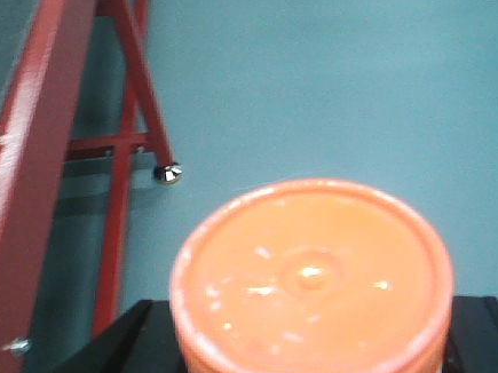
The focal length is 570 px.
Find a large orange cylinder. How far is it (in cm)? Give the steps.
Location: (313, 301)
Edges: (175, 326), (449, 326)
Apparent size = 449 − 175 = 274 px
True size ≈ 5.0 cm
Distance = focal length × true size / apparent size = 570 × 5.0 / 274 = 10.4 cm
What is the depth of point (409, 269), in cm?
11.1
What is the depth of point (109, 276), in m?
1.191
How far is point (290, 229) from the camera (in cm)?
12.1
